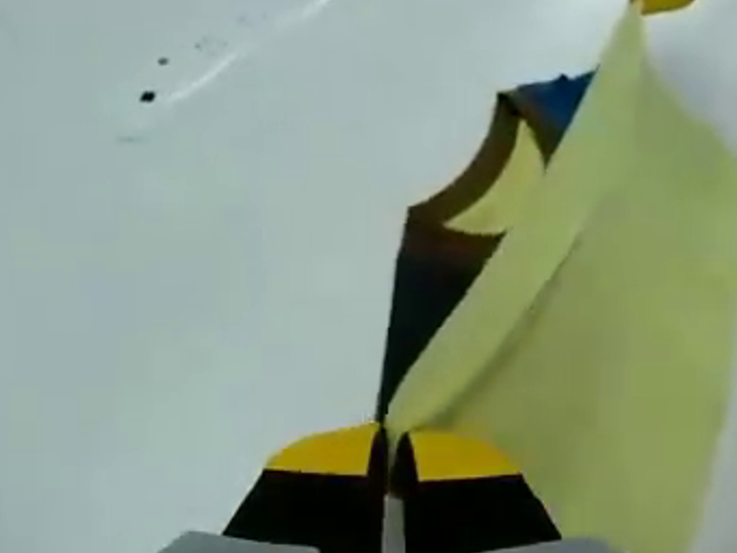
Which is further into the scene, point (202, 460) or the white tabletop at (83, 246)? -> The white tabletop at (83, 246)
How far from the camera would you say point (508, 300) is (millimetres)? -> About 215 millimetres
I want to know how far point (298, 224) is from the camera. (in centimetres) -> About 22 centimetres
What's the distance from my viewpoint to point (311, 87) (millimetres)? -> About 264 millimetres
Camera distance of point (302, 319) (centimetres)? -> About 20 centimetres
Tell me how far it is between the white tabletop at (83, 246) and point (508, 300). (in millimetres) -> About 214 millimetres
